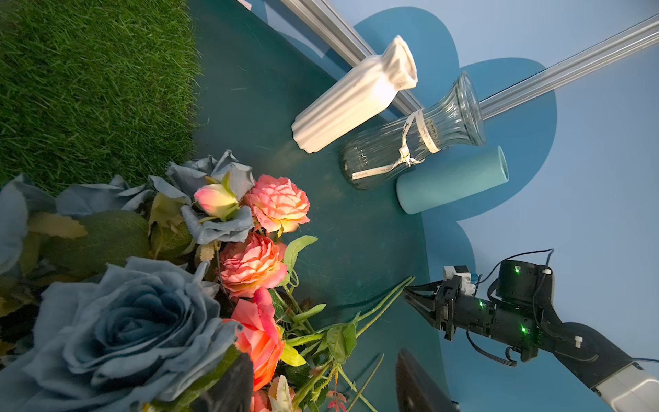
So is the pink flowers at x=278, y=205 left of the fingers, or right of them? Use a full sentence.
The lateral correction needed for the pink flowers at x=278, y=205 is to the left.
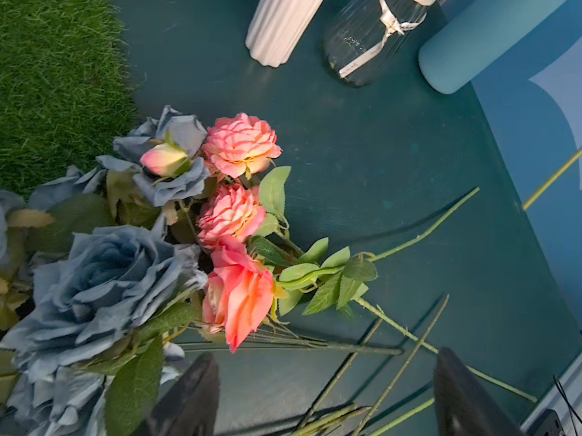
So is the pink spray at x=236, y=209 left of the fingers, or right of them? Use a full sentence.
The lateral correction needed for the pink spray at x=236, y=209 is to the left.
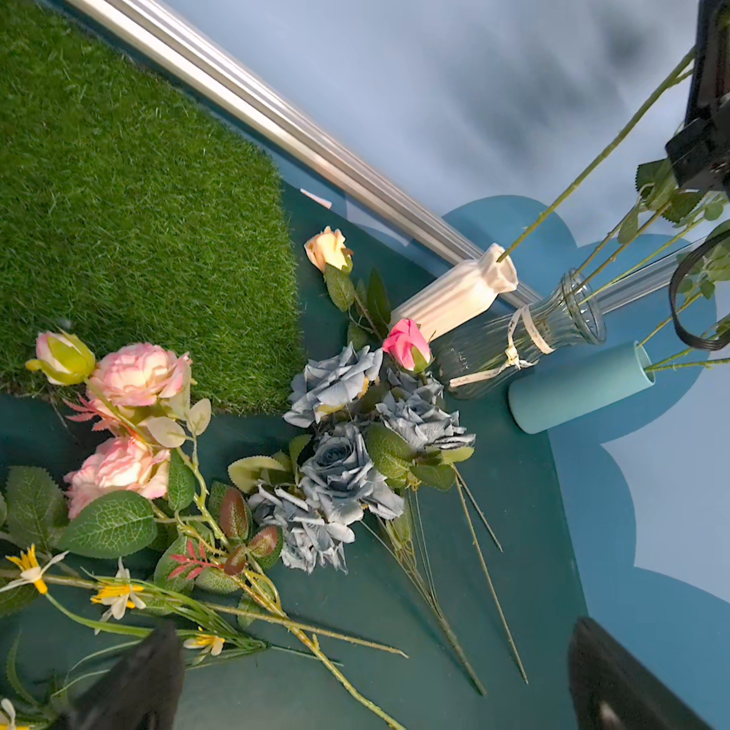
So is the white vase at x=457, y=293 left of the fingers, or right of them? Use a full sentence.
The lateral correction needed for the white vase at x=457, y=293 is to the right.
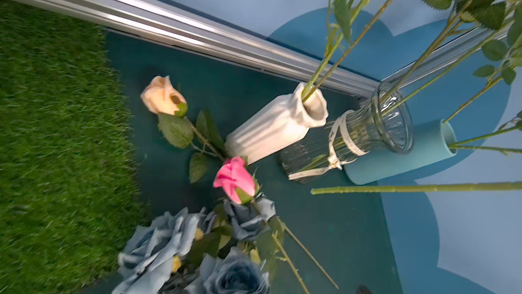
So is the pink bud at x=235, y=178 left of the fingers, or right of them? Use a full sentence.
The lateral correction needed for the pink bud at x=235, y=178 is to the left.
